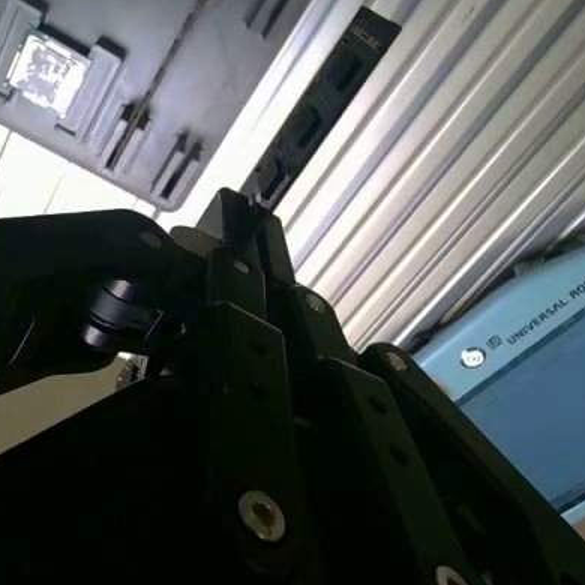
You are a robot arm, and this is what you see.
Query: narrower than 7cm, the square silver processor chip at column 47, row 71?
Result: yes
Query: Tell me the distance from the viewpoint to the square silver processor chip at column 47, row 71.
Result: 32.3cm
